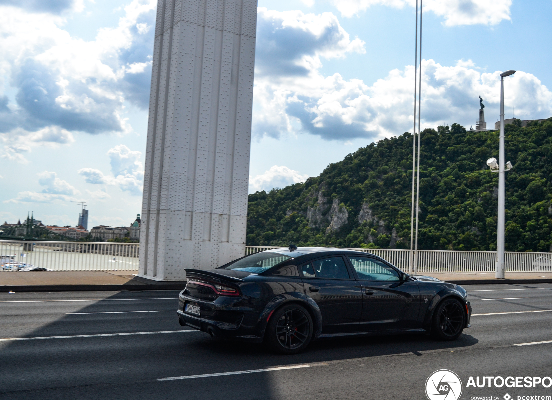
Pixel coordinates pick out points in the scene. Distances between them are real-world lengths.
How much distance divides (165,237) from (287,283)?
10.5 metres

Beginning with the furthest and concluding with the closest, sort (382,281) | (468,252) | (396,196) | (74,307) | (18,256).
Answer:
(396,196) > (468,252) > (18,256) > (74,307) > (382,281)

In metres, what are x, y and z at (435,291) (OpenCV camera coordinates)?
(2.55, 1.47, 7.66)

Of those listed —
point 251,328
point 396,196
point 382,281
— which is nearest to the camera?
point 251,328

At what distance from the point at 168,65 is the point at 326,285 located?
12.7 m

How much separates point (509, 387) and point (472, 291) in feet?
43.4

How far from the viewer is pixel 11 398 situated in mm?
4321

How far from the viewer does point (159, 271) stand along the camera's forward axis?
16.4 m

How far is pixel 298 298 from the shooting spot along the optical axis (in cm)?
635

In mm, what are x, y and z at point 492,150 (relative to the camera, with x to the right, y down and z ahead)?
(30718, -7097, 68008)

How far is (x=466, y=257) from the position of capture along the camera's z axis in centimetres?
2517

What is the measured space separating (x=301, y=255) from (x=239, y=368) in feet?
6.19

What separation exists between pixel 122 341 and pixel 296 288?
2748 millimetres

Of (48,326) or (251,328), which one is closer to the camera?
(251,328)

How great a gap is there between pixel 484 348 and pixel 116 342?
215 inches

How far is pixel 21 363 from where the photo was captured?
18.2 ft

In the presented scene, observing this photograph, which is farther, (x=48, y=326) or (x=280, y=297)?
(x=48, y=326)

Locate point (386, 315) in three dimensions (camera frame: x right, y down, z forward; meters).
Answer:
(1.65, 1.71, 7.11)

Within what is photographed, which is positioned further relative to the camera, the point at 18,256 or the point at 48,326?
the point at 18,256

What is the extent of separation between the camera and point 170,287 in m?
15.6

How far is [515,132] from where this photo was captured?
231ft

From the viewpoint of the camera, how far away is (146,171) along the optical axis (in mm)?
17823

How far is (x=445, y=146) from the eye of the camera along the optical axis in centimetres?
7291
